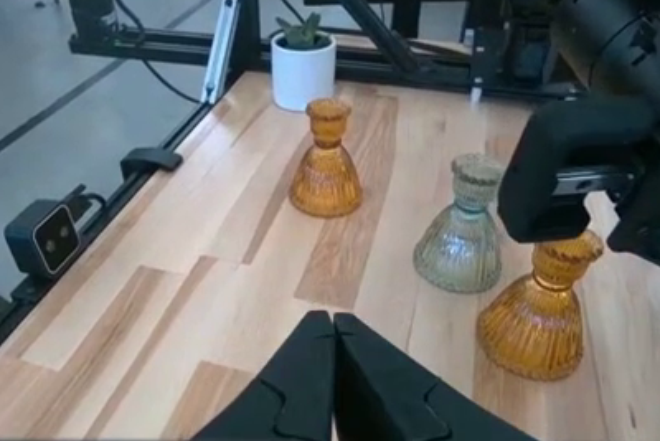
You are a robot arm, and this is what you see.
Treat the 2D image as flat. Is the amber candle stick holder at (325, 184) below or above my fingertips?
In the 2D image, the amber candle stick holder at (325, 184) is above the fingertips.
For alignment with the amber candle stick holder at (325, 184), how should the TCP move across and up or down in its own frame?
The gripper should go 2.8 cm to the right and 6.2 cm down.
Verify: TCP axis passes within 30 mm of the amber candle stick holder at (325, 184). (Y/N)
N
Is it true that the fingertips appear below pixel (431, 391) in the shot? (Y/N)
N.
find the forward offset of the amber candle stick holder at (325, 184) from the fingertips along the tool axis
36.4 cm ahead.
